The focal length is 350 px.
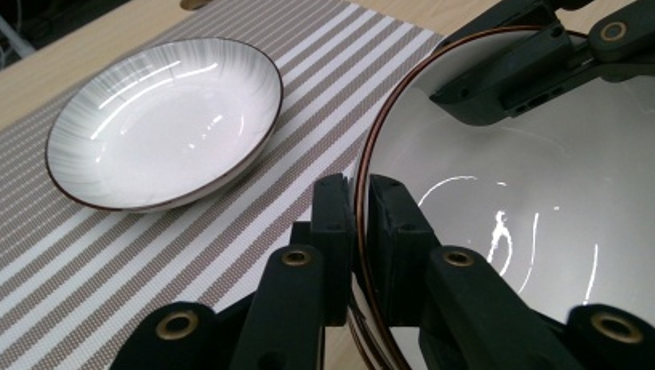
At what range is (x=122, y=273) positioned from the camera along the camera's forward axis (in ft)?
0.735

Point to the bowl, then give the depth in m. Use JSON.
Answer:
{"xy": [506, 228], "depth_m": 0.154}

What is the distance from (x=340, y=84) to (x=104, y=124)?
0.671 ft

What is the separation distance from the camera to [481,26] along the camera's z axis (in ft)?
0.343

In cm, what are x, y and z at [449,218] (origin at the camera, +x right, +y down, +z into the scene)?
(5.2, 1.4, 14.8)

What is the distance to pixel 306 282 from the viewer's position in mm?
63

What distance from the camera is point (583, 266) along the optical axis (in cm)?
14.0

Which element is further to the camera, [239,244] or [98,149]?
[98,149]

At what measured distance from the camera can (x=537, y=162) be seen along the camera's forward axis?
140mm

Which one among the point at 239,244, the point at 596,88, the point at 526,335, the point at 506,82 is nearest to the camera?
the point at 526,335

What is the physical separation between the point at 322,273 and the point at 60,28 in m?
2.231

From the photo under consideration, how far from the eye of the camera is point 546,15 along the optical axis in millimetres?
103

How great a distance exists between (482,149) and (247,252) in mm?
154

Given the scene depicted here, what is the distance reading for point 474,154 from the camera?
137 millimetres

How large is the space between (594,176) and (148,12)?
1.577 feet

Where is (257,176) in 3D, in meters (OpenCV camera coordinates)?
(-0.052, -0.006, 0.258)

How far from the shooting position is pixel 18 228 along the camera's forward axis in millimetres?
253

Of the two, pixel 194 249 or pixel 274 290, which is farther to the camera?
pixel 194 249
